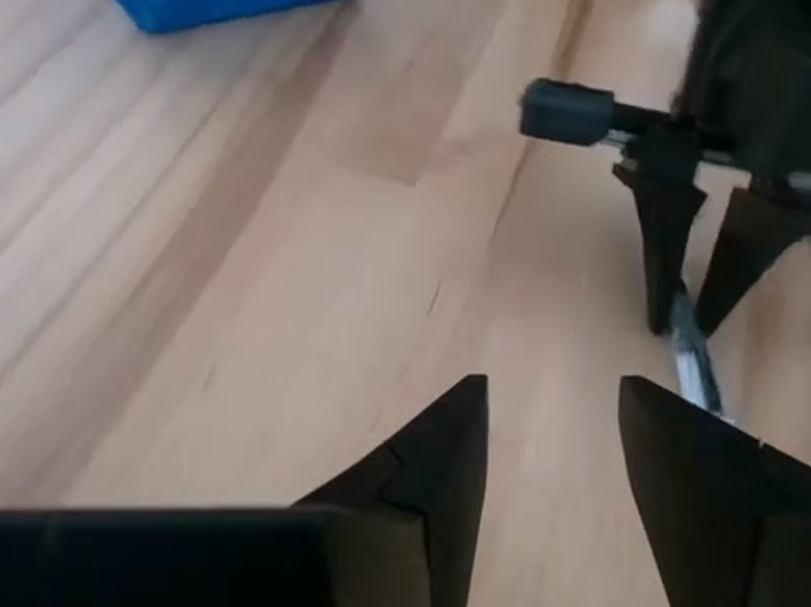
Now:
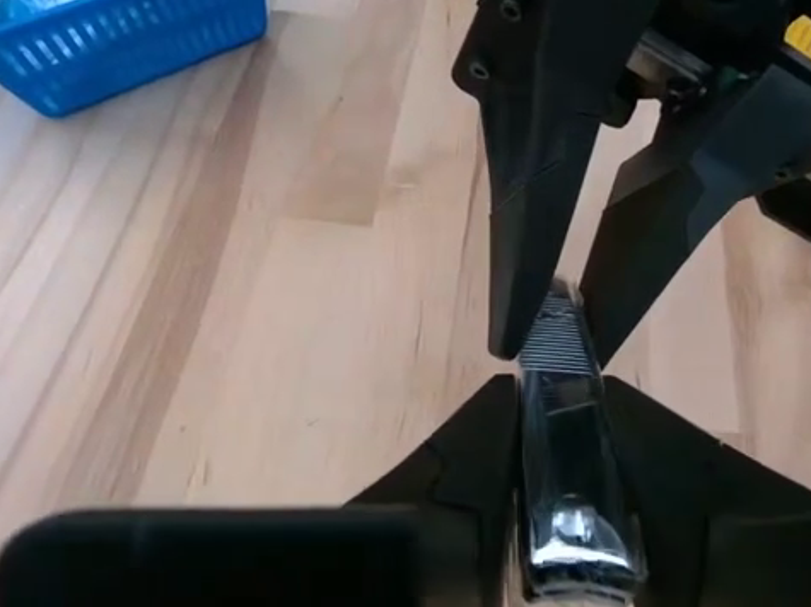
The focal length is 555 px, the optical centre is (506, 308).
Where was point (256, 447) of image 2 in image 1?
[262, 367]
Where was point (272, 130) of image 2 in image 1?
[341, 81]
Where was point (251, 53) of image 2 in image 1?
[338, 9]
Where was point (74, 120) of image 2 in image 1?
[164, 39]
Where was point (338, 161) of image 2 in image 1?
[396, 121]
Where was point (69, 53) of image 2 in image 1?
out of view
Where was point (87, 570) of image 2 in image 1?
on the gripper
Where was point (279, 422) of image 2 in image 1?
[287, 348]
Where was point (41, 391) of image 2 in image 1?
[81, 275]
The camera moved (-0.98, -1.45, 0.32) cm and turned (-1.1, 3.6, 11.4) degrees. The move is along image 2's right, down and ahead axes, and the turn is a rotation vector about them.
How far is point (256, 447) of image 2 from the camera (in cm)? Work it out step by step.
In image 1: (262, 367)
Lens distortion: small
Without the rotation = (262, 367) rotated by (1.1, -3.6, -11.4) degrees = (236, 410)
Disparity in y = 410 - 447 = -37 px
Pixels from centre = 410 - 308 = 102 px
Depth = (focal length · move down - pixels from centre · move ahead) / disparity = (555 · (-1.45) - 102 · 0.32) / (-37) = (-804.75 - 32.64) / (-37) = -837.39 / (-37) = 22.6 cm
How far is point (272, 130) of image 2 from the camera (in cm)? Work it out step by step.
In image 1: (341, 81)
Lens distortion: small
Without the rotation = (341, 81) rotated by (1.1, -3.6, -11.4) degrees = (257, 105)
Disparity in y = 105 - 130 = -25 px
Pixels from centre = 105 - 308 = -203 px
Depth = (focal length · move down - pixels from centre · move ahead) / disparity = (555 · (-1.45) - (-203) · 0.32) / (-25) = (-804.75 - (-64.96)) / (-25) = -739.79 / (-25) = 29.6 cm
